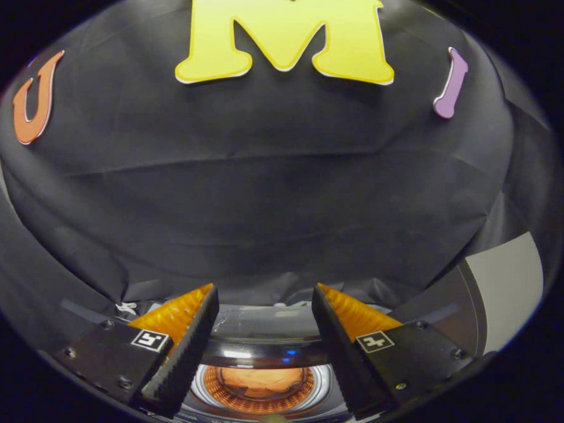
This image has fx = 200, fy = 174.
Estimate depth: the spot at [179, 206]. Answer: roughly 43.1cm
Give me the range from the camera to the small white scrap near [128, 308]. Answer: roughly 68.7cm
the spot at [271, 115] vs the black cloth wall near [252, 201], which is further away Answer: the black cloth wall near [252, 201]
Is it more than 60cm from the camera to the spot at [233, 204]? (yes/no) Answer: no
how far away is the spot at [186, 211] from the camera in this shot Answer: roughly 44.7cm
